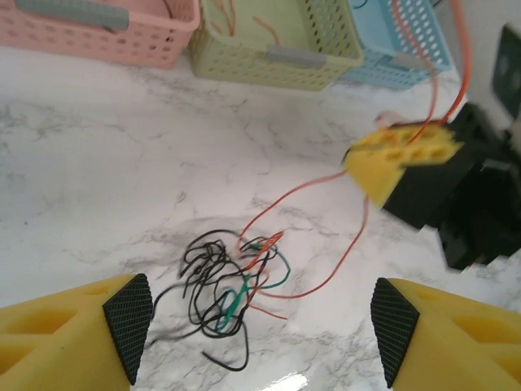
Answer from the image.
* **offset from gripper axis to the pink basket at (152, 38):** left 11 cm and up 6 cm
* **the green basket at (286, 67) position wrt fingertips:** right 3 cm, up 2 cm and forward 34 cm
* **TCP approach distance the pink basket at (152, 38):** 27 cm
